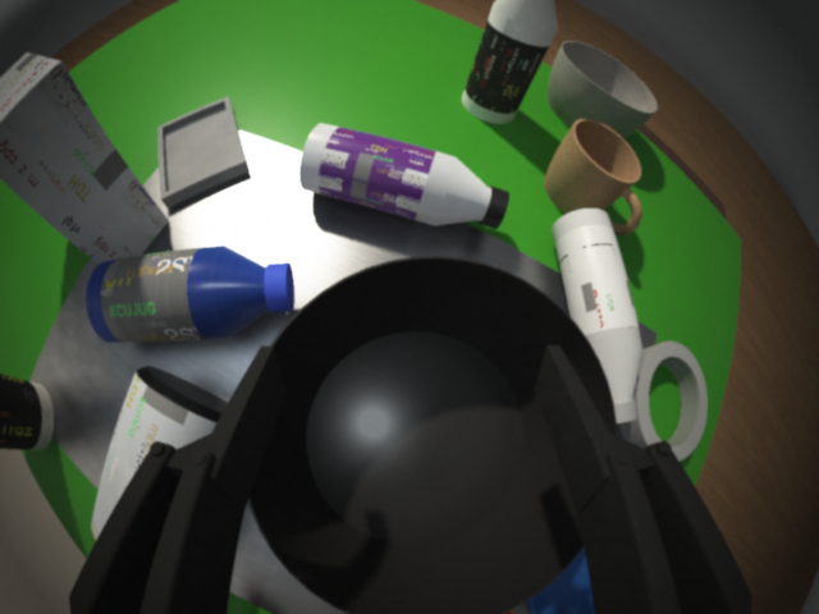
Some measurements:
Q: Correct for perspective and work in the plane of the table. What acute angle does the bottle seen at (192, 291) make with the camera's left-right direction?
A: 6°
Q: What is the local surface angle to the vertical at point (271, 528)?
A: 2°
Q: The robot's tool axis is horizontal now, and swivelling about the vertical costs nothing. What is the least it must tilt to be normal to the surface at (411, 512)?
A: 90°
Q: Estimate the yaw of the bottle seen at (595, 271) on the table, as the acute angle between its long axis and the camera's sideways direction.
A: 87°
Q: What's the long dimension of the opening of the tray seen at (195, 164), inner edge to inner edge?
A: 0.096 m
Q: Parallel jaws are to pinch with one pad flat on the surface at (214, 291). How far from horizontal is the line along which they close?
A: 55°
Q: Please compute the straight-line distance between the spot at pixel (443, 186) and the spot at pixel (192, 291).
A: 0.165 m
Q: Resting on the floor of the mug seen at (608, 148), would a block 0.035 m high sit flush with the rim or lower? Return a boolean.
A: true
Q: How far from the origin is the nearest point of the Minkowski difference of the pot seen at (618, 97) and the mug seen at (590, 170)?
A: 0.061 m
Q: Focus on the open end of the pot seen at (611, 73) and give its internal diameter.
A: 0.133 m
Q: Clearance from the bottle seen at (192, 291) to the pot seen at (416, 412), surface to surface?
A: 0.027 m
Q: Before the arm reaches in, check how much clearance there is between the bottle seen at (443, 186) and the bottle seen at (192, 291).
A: 0.063 m
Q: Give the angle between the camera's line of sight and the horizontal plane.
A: 70°
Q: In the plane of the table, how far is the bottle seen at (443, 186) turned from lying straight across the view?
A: 15°
